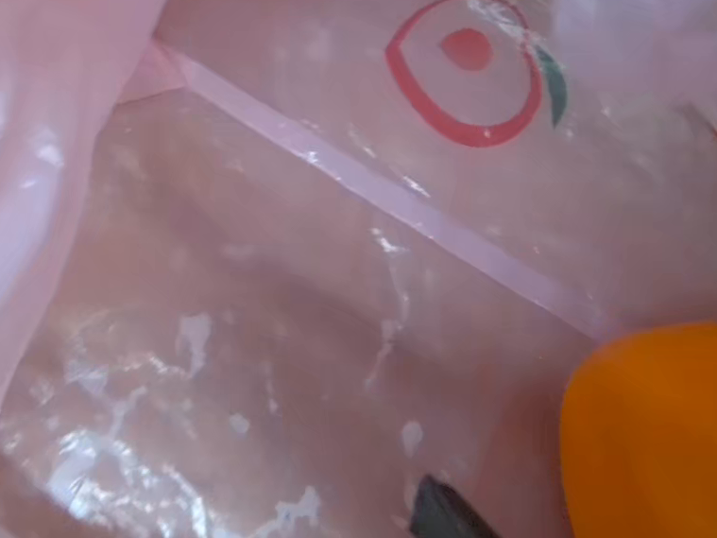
Tell me the distance between the camera and point (143, 92).
A. 21.6 centimetres
B. 12.0 centimetres
Answer:
A. 21.6 centimetres
Estimate the true distance between point (343, 233) and point (273, 384).
A. 5.2 centimetres
B. 2.6 centimetres
Answer:
A. 5.2 centimetres
Estimate how far from the lens point (273, 384) is.
A. 36.3 centimetres
B. 108.8 centimetres
C. 62.8 centimetres
D. 20.9 centimetres
Answer:
D. 20.9 centimetres
How distant is point (203, 376) from point (32, 400)?
A. 2.7 centimetres
B. 3.9 centimetres
C. 5.6 centimetres
D. 1.9 centimetres
Answer:
C. 5.6 centimetres
